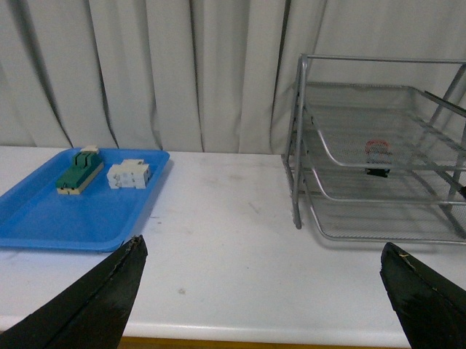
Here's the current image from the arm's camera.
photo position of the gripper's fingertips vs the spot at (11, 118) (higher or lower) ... lower
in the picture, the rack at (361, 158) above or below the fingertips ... above
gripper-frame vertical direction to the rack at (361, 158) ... down
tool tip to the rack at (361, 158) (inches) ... 13.3
